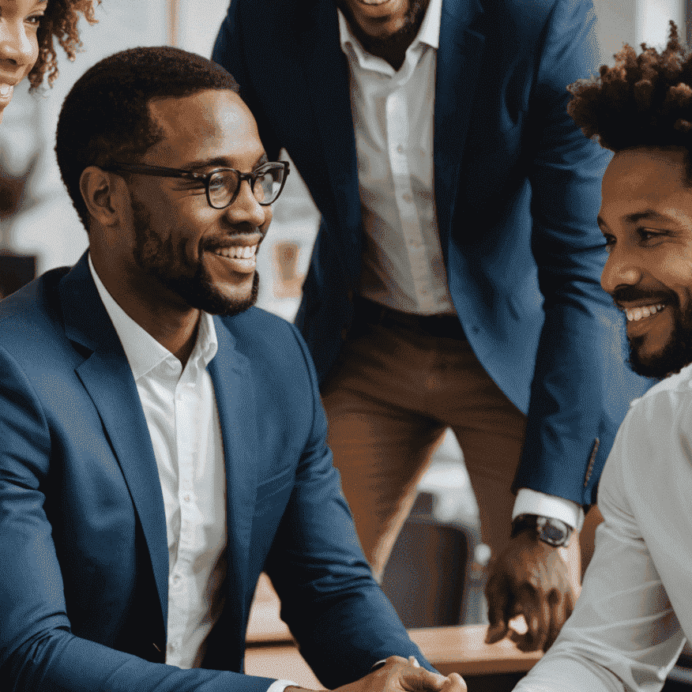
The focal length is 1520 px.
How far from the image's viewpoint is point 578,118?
2011mm

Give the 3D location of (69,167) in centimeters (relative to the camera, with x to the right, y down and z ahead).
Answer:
(-40, -26, 218)

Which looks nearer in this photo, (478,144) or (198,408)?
(198,408)

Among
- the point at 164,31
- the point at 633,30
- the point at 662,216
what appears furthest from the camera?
the point at 164,31

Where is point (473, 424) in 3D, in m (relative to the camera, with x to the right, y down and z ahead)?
(0.24, 0.15, 2.85)

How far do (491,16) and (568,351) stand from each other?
580 mm

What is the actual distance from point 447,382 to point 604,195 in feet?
3.00

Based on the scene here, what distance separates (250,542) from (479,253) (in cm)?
82

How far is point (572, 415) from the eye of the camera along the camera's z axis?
8.14 feet

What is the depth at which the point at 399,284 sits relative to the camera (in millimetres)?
2771

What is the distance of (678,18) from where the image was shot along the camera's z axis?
21.5 feet

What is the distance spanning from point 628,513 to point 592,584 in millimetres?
105

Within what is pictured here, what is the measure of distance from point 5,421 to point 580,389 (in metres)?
1.02

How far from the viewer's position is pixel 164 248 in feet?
6.79

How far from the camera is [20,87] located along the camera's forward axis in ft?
24.1

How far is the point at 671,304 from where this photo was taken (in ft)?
6.19

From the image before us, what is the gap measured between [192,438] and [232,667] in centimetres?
32

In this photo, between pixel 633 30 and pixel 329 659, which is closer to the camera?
pixel 329 659

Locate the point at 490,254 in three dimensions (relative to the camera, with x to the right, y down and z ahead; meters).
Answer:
(0.26, -0.16, 2.69)

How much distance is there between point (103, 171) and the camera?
6.94 feet

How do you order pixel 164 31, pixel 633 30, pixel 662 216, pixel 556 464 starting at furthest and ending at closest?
pixel 164 31
pixel 633 30
pixel 556 464
pixel 662 216

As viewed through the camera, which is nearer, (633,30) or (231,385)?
(231,385)

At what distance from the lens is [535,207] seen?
2.60 metres
